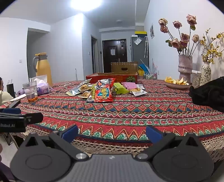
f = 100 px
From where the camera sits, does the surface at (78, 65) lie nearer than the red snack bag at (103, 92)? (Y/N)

N

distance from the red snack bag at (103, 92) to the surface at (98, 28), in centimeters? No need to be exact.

482

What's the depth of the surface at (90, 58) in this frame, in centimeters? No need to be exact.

349

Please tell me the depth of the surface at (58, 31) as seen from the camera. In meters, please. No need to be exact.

2.60

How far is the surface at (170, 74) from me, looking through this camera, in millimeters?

1326

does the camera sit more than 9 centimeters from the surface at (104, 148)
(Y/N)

Y

